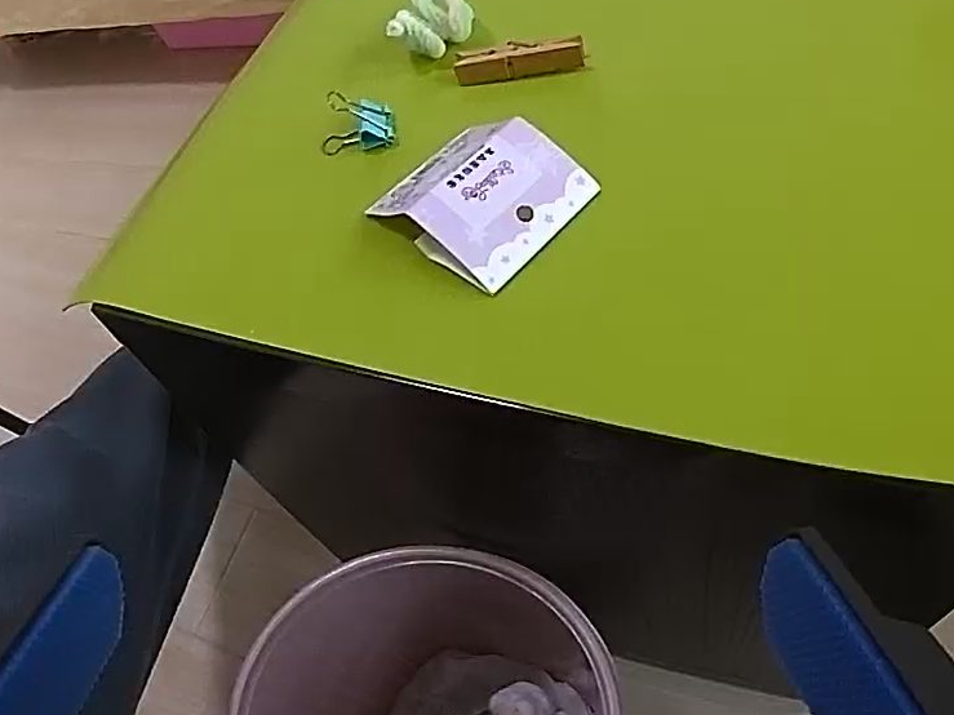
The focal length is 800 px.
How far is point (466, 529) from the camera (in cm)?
40.4
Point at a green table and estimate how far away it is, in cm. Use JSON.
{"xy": [825, 134], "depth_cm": 29.2}
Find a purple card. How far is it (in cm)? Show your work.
Position in the image: (486, 201)
Edges: (428, 256), (547, 137)
Apparent size = √((547 - 428)² + (256 - 137)²) = 168 px
Actual size ≈ 6.7 cm
Distance from the camera = focal length × actual size / apparent size = 800 × 6.7 / 168 = 31.9 cm
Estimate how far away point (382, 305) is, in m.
0.295
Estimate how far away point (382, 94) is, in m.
0.372
